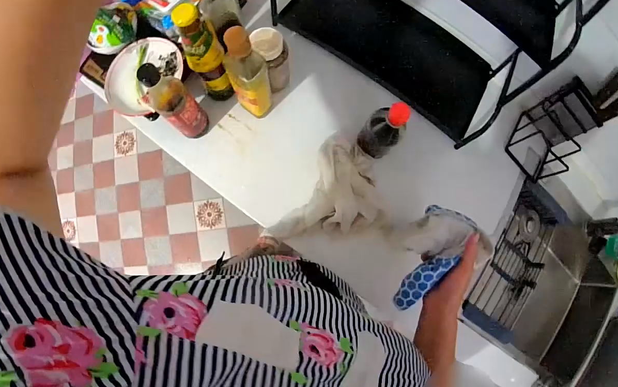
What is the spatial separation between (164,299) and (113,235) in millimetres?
1491

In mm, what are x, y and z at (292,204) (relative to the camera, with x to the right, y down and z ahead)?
(-36, 23, 696)

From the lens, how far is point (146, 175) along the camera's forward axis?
4.701 ft

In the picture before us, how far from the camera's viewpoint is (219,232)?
4.641 ft

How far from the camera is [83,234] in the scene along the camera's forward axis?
4.492 feet

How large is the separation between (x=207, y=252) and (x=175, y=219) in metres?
0.226

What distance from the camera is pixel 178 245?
4.627 feet

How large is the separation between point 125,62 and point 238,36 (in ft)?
1.055

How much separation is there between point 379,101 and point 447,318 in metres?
0.436

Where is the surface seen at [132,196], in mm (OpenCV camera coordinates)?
(-872, 30, 1407)

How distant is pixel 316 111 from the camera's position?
658 mm

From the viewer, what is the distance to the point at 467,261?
408 mm

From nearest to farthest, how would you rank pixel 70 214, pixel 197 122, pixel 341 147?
1. pixel 197 122
2. pixel 341 147
3. pixel 70 214

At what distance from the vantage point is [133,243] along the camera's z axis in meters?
1.385

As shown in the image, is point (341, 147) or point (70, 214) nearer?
point (341, 147)

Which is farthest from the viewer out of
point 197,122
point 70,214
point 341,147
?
point 70,214

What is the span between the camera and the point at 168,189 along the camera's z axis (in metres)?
1.429

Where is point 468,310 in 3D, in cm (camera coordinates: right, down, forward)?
(37.4, 27.1, 62.9)

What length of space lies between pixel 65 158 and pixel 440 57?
186.0 cm

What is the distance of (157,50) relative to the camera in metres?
0.546

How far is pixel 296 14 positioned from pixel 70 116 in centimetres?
158.1

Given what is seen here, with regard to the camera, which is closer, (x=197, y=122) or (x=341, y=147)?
(x=197, y=122)
